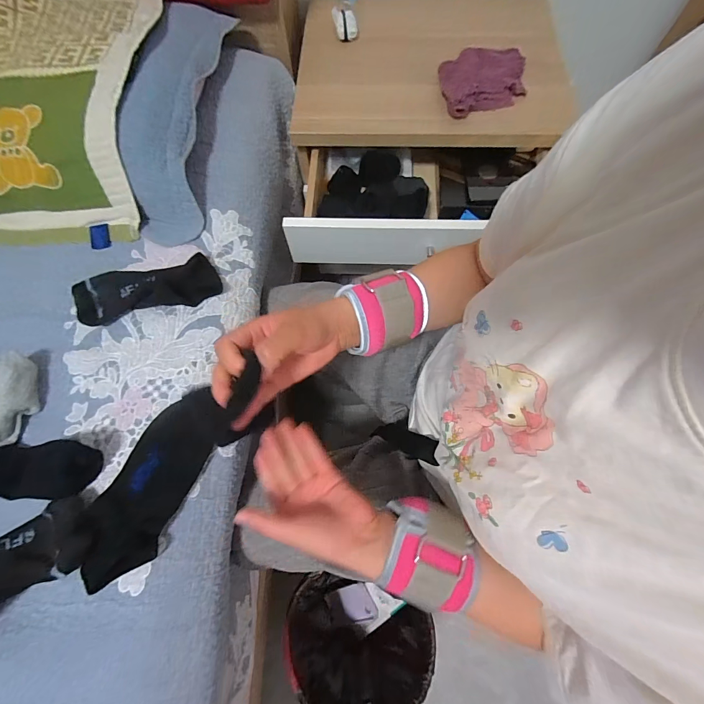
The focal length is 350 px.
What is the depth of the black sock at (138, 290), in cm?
47.5
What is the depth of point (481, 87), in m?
0.603
